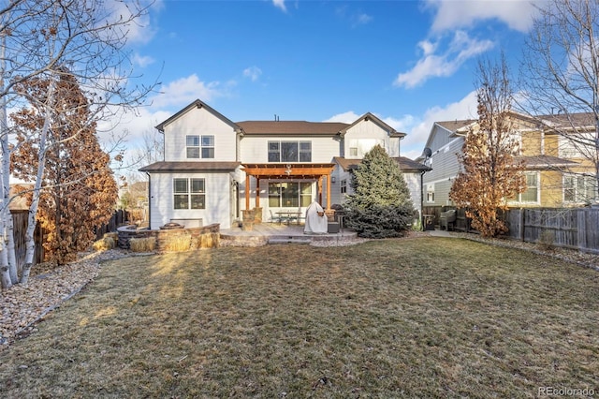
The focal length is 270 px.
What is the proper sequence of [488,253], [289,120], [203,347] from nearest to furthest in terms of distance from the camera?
[203,347] < [488,253] < [289,120]

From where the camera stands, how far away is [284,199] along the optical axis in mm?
17781

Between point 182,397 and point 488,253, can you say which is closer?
point 182,397

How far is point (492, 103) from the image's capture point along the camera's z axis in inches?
477

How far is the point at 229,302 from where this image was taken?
493 cm

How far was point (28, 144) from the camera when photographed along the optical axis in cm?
705

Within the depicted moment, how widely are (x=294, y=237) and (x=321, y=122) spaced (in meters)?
11.9

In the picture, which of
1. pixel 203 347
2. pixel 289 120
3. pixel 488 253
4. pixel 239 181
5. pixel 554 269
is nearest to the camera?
pixel 203 347

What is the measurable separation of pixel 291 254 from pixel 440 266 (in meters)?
4.29

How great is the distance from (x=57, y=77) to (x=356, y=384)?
6.89 meters

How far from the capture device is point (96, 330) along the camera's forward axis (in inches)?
152

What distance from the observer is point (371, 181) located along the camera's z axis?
485 inches

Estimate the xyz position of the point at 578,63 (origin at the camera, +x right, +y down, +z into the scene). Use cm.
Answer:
(779, -380, 766)

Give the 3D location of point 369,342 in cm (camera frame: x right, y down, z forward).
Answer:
(89, 182, 350)

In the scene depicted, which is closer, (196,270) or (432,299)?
(432,299)

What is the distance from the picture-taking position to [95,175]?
8.34 metres

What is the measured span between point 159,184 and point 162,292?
10489 millimetres

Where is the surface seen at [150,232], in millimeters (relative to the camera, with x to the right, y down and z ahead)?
(-5625, 1252, 10344)

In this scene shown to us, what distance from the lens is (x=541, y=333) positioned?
3713 mm

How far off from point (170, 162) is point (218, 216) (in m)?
4.38

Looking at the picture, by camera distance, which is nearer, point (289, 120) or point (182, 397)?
point (182, 397)

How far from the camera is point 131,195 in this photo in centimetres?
2714

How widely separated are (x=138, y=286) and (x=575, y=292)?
29.1 feet
